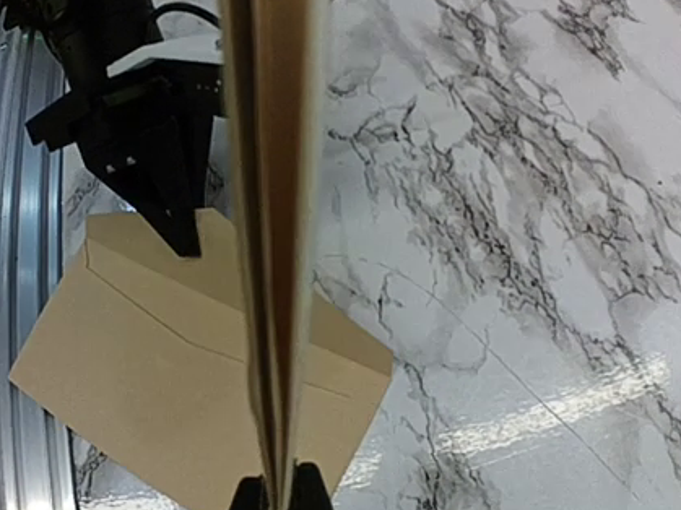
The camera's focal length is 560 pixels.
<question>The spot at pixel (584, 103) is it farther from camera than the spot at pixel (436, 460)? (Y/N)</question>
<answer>Y</answer>
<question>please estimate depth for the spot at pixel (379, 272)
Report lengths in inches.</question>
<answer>about 11.9 inches</answer>
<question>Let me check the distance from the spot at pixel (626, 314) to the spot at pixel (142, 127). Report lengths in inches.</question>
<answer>about 10.2 inches</answer>
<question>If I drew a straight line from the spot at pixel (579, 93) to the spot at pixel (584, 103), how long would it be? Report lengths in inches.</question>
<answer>about 0.3 inches</answer>
